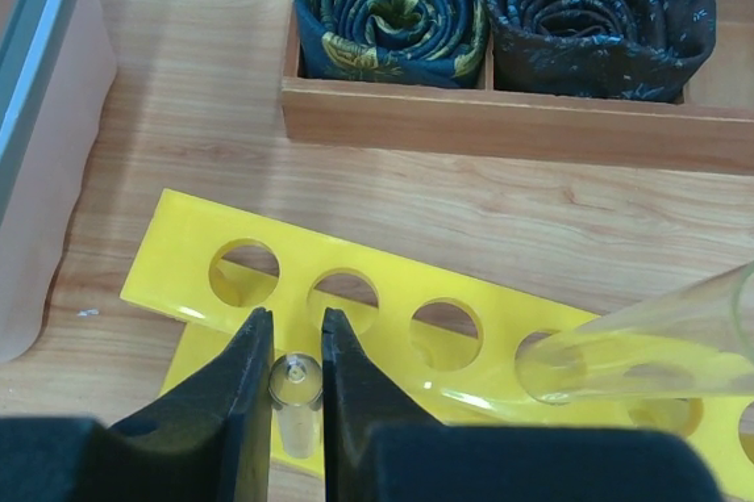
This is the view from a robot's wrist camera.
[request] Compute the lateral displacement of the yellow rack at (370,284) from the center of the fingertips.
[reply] 2.0 cm right
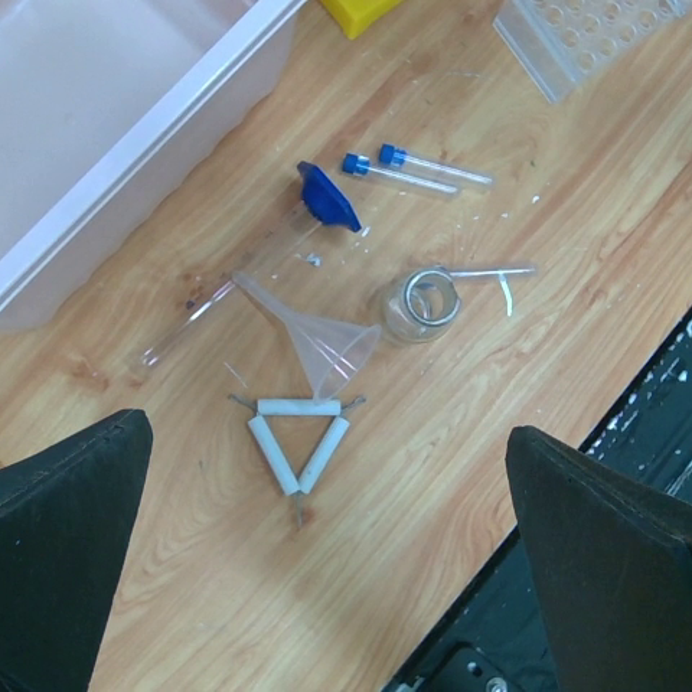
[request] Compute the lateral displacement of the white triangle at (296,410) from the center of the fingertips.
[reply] 2.3 cm left
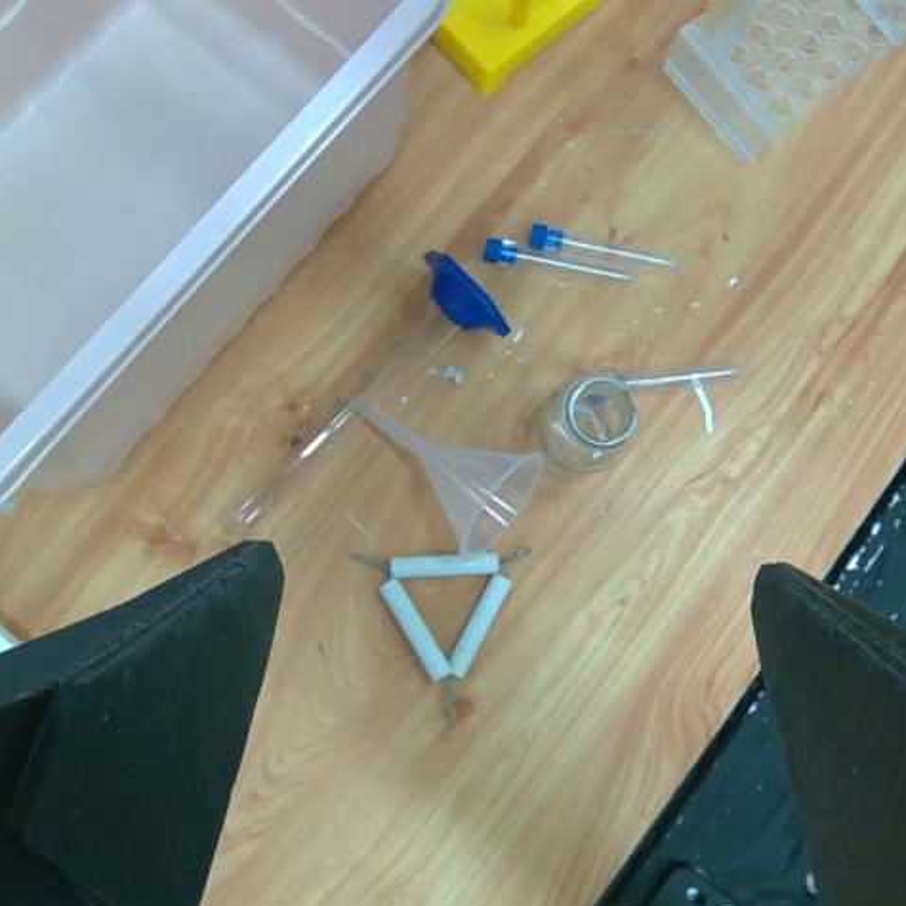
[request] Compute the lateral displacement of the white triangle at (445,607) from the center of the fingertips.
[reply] 3.8 cm left
